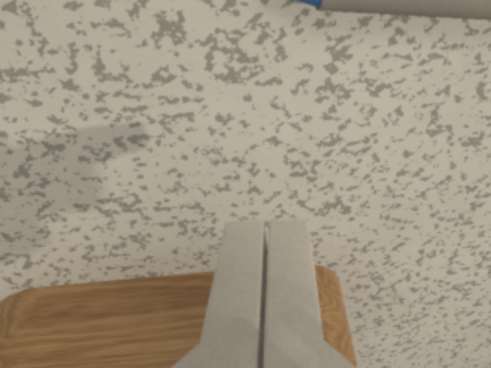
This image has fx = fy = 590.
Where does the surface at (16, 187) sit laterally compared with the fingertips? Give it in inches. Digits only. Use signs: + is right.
-3.2
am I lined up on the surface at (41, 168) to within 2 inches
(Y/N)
N
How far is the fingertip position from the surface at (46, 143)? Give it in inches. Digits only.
3.3
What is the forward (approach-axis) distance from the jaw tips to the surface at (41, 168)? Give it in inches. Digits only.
1.9
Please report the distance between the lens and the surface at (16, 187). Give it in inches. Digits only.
7.3
